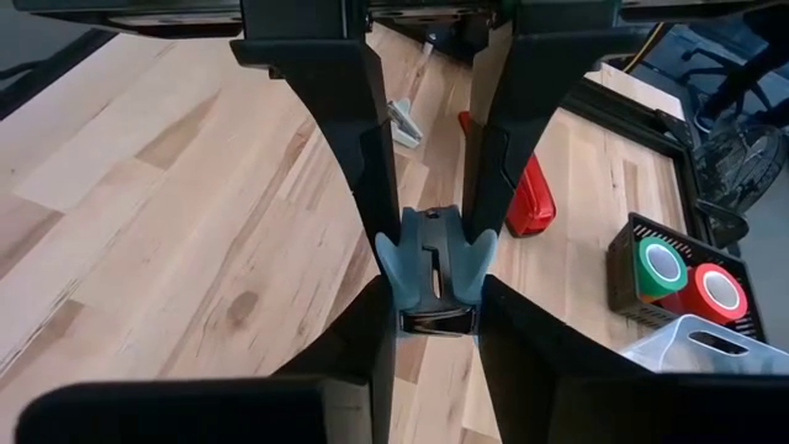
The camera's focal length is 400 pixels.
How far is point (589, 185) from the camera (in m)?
0.524
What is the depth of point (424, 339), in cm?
34.7
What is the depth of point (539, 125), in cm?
10.1
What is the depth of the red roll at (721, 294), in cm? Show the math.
Physical size ≈ 6.5 cm
Opposite edges: (687, 285), (746, 302)
Size in the image = √((746 − 687)² + (302 − 285)²) = 61 px
Distance from the camera = focal length × physical size / size in the image = 400 × 6.5 / 61 = 42.6 cm
